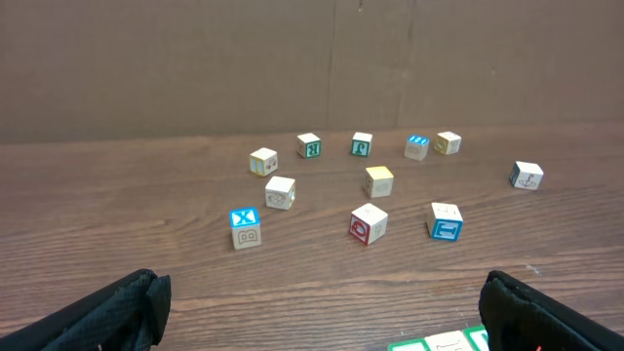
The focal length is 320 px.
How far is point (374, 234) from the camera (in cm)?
35.0
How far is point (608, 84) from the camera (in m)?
0.69
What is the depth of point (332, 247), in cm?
34.7
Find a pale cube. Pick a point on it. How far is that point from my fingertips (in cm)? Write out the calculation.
Where the fingertips would meet: at (310, 288), depth ≈ 9.5 cm
Pale cube: at (280, 186), depth ≈ 39.4 cm
Ahead = object depth - fingertip depth = 39.4 - 9.5 = 29.9 cm
Right of the fingertips ≈ -4.0 cm
Down from the fingertips ≈ -2.1 cm
Distance = √(ahead² + right² + down²) = √(29.9² + (-4.0)² + (-2.1)²) = 30.2 cm
